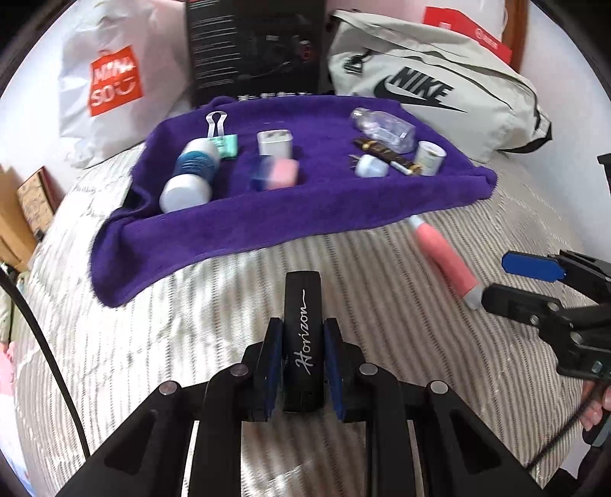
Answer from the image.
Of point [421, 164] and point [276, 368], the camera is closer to point [276, 368].
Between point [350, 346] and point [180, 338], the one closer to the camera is point [350, 346].
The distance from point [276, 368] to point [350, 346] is 0.034 metres.
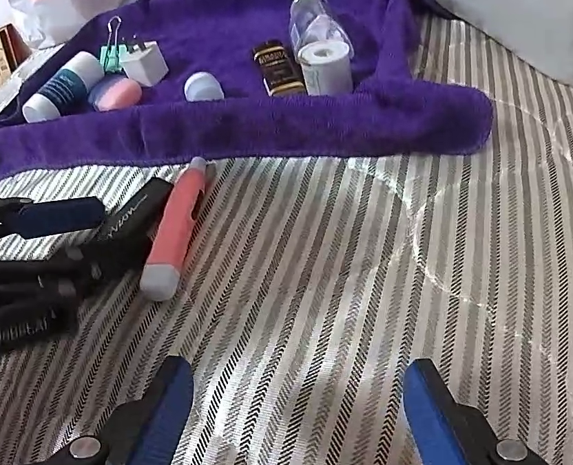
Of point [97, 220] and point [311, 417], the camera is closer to point [311, 417].
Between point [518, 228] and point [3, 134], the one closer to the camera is point [518, 228].
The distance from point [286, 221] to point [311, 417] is 0.095 metres.
